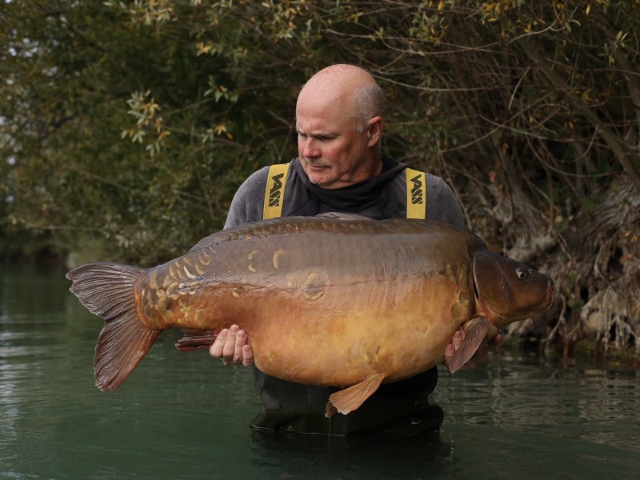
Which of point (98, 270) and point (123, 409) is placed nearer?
point (98, 270)

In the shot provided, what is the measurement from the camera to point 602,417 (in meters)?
5.75

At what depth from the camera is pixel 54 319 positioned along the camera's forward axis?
12722mm

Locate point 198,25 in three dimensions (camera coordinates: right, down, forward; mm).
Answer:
(-1223, -2154, 9595)

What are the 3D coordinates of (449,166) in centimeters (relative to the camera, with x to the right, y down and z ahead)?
(133, -76, 982)

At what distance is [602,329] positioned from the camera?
885cm

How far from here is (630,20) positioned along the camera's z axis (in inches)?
278

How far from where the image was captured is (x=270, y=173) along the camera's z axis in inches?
174

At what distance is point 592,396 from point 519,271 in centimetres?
321

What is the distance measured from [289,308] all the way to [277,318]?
0.06 m

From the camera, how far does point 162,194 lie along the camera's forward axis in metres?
11.8

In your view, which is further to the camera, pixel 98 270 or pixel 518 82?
pixel 518 82

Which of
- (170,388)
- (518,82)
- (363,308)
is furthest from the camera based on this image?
(518,82)

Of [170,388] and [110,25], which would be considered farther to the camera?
[110,25]

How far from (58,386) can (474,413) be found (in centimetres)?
295

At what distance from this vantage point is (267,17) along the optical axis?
8.62m

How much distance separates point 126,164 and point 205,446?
27.5ft

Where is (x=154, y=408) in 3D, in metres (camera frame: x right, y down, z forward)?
(-1.01, 1.03, 5.84)

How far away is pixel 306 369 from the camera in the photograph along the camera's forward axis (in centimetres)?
368

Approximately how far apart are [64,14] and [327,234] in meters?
9.87

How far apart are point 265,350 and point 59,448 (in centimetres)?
152

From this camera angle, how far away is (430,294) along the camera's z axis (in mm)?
3632

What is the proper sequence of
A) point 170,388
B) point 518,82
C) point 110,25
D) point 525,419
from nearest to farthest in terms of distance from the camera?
point 525,419 < point 170,388 < point 518,82 < point 110,25
